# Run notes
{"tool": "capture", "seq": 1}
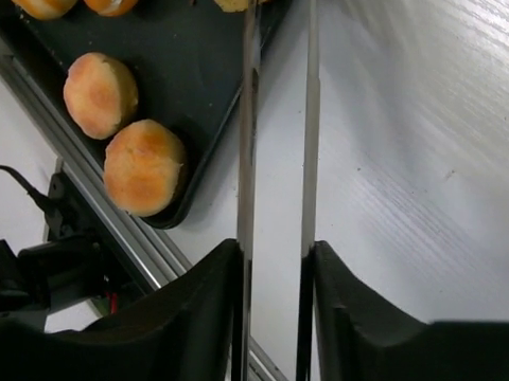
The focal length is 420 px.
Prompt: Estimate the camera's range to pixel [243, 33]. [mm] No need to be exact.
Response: 255 millimeters

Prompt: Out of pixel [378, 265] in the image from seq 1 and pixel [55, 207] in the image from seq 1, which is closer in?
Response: pixel [378, 265] in the image from seq 1

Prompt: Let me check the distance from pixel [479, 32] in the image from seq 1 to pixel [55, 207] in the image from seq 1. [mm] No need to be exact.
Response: 413 millimeters

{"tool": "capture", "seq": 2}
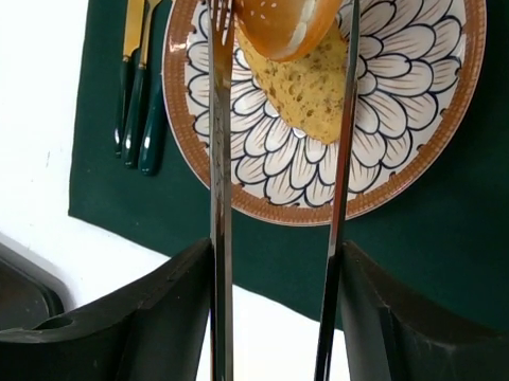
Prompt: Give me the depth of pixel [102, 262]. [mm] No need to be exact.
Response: 403 millimeters

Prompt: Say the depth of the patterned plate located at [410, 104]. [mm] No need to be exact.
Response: 229 millimeters

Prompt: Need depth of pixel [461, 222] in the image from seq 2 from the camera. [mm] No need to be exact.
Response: 223 millimeters

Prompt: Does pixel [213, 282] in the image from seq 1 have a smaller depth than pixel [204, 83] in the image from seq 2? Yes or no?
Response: yes

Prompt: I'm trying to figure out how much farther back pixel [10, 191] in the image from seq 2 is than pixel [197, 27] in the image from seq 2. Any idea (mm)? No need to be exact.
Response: 184 millimeters

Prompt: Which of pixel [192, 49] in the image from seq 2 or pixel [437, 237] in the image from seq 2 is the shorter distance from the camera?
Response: pixel [437, 237] in the image from seq 2

